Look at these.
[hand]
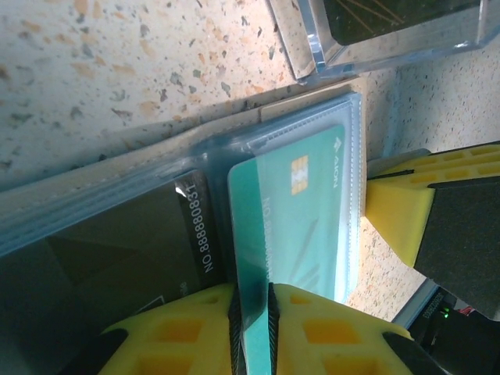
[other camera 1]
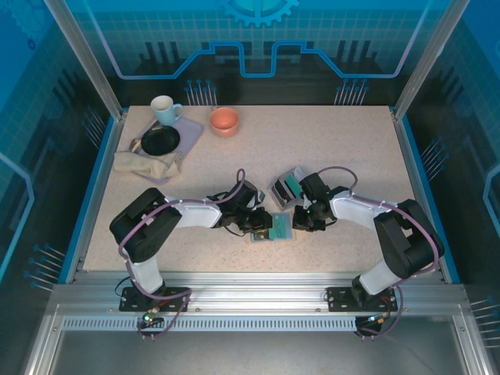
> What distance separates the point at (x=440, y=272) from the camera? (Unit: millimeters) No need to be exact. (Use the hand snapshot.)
~119 mm.
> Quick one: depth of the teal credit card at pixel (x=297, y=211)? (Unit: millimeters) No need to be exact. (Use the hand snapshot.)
~97 mm.
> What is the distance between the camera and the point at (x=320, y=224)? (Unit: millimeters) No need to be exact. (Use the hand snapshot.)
~108 mm.
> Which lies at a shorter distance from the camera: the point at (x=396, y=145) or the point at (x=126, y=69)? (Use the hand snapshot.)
The point at (x=126, y=69).
